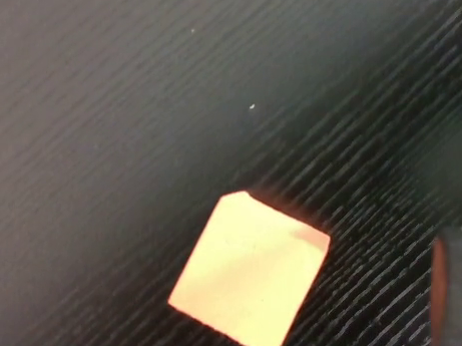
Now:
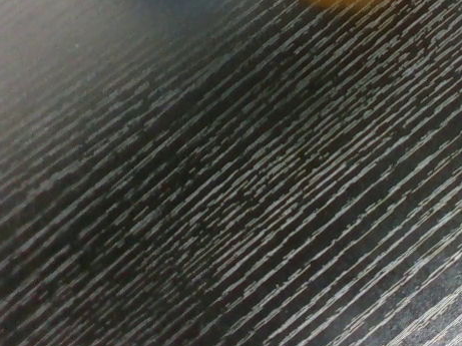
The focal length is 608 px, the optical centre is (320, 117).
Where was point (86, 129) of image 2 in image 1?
out of view
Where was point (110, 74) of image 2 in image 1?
out of view
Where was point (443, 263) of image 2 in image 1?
out of view
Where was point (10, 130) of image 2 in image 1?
out of view
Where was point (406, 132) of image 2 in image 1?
out of view
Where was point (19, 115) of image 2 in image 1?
out of view
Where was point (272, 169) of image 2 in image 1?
out of view
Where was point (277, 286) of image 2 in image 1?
on the gripper
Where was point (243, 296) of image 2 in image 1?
on the gripper
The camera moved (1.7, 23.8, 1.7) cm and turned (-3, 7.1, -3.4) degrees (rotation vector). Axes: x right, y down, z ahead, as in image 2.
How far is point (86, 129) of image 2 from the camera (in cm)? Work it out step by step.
Same point in image 1: out of view, so can't triangulate
Depth by eye ≈ 18.4 cm
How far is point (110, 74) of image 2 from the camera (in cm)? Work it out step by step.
Same point in image 1: out of view, so can't triangulate
Depth by eye ≈ 18.6 cm
